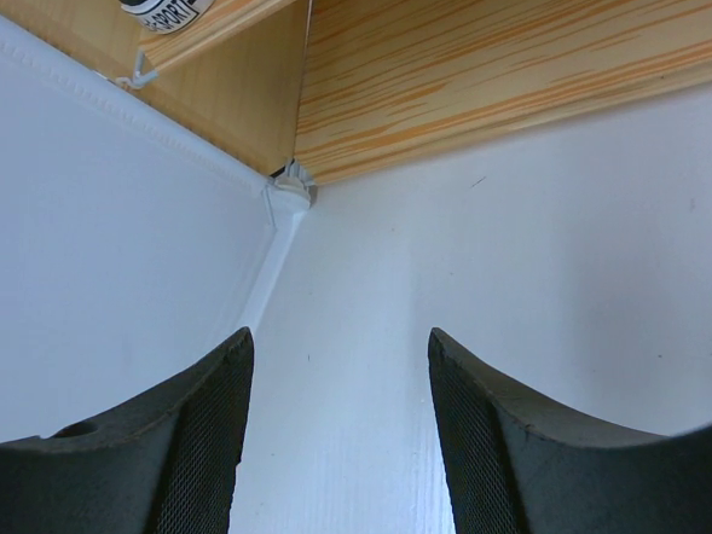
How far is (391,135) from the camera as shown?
326 millimetres

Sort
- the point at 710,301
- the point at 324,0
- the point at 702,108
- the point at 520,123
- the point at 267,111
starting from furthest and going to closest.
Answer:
the point at 324,0
the point at 267,111
the point at 520,123
the point at 702,108
the point at 710,301

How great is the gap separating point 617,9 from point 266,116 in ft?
0.753

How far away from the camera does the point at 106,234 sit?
0.264 meters

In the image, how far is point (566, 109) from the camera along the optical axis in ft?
0.877

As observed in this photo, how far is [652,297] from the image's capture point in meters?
0.225

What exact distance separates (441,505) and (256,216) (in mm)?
224

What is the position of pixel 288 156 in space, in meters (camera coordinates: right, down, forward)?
(-0.053, -0.086, 0.367)

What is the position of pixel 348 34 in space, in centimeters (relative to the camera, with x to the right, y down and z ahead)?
(-0.6, -18.7, 37.9)

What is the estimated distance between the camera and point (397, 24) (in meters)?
0.354

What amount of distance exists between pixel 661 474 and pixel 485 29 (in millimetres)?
320

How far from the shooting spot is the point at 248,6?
214 millimetres

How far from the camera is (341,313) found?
12.79 inches

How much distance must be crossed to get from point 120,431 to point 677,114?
0.282 metres

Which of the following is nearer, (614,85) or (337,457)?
(614,85)

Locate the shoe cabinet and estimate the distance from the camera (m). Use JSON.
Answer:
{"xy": [469, 67], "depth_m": 0.306}

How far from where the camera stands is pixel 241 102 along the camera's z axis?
328 millimetres

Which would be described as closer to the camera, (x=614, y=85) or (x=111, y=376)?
(x=614, y=85)
